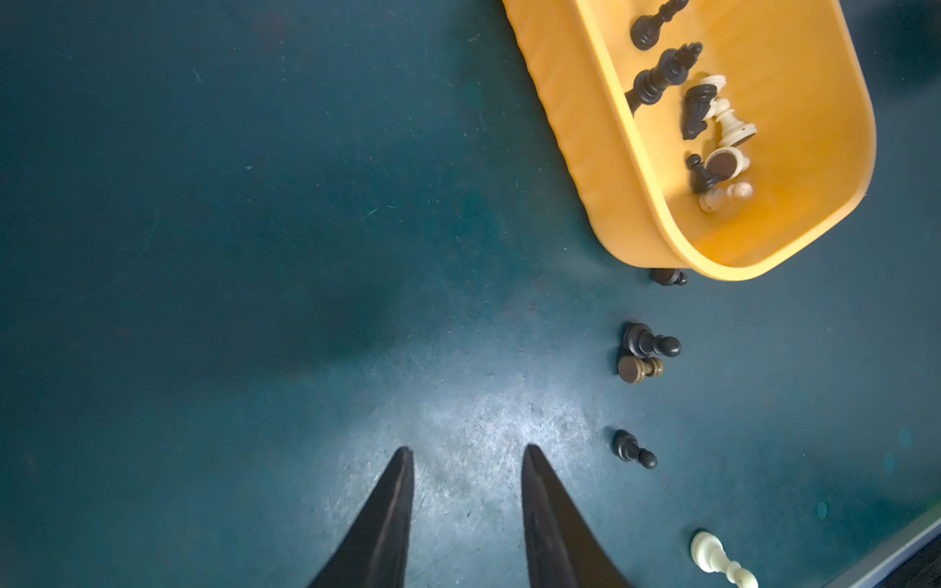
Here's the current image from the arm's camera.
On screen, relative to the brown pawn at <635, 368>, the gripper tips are lower.
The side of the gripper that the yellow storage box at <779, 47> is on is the right.
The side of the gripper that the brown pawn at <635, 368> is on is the right.
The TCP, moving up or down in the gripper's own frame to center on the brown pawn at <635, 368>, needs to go 0.042 m down.
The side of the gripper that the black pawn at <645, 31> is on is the right.
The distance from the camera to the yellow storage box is 0.201 m.
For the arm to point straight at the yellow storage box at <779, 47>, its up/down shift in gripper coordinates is 0.119 m up.
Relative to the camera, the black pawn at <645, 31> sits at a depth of 0.212 m.
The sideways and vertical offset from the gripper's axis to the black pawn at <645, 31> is 0.115 m right and 0.130 m up.
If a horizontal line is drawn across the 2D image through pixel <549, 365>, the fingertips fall below it.
